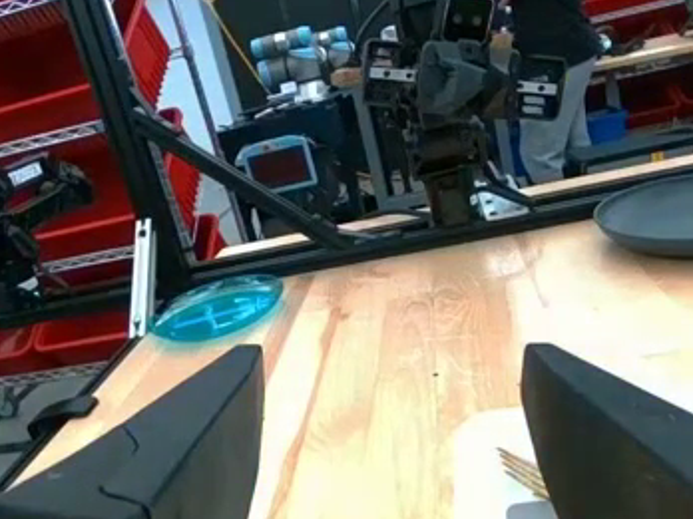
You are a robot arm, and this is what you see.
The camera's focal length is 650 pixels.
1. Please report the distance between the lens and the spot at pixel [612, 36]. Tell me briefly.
The spot at pixel [612, 36] sits about 349.9 cm away.
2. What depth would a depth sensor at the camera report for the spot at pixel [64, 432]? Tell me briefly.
About 53.7 cm from the camera.
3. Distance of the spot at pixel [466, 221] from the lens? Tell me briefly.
75.9 cm.
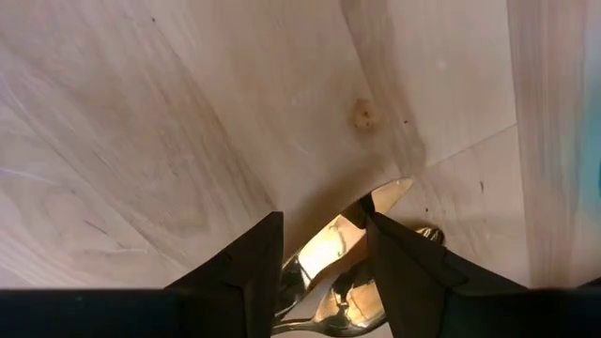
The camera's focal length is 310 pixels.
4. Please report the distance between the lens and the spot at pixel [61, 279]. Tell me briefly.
The spot at pixel [61, 279] sits about 11.0 cm away.
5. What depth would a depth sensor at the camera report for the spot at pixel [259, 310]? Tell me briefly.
About 6.9 cm from the camera.
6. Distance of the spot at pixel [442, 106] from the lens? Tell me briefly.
10.3 cm.
